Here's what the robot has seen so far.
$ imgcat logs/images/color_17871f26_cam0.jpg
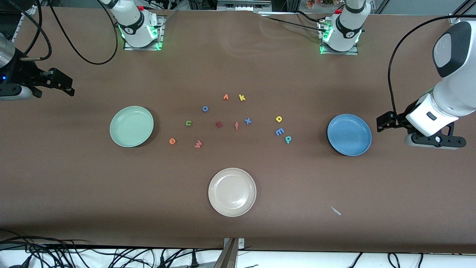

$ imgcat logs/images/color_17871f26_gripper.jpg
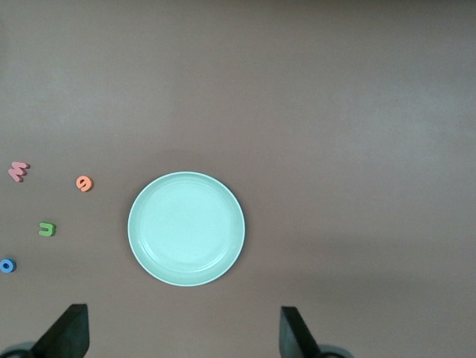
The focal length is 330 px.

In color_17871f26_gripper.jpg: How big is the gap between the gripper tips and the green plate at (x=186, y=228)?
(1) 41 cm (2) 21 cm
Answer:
1
